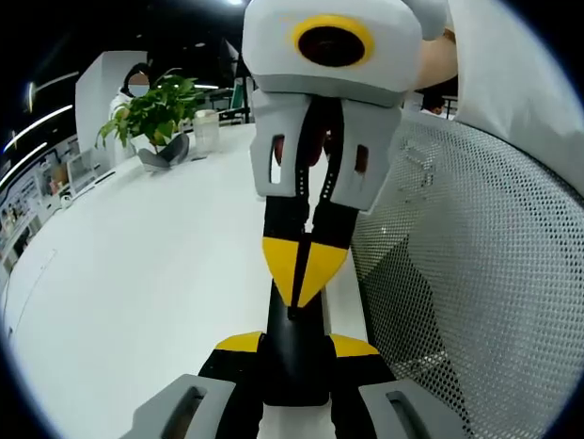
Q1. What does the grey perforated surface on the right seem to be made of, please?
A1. Mesh, possibly metal

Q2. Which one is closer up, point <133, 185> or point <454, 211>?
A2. Point <454, 211>.

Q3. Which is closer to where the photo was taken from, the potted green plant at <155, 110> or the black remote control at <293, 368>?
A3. The black remote control.

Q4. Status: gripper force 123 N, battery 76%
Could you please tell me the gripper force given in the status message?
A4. 123 N

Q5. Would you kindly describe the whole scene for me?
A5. Two grippers with yellow tips meet at a long black object, one reaching down from above and the other at the bottom edge of the view. A white table stretches out on the left, and a grey mesh surface is on the right. In the background there is a leafy green plant, a person and a room with bright strip lights.

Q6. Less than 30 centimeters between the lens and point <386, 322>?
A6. Yes.

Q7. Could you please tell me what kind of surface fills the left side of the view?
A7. A smooth white tabletop

